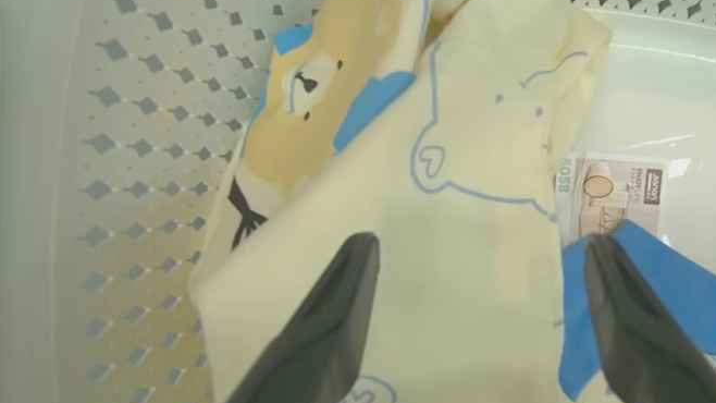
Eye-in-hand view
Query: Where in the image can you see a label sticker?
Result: x=621, y=187
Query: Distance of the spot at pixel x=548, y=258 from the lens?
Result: Approx. 16.2 cm.
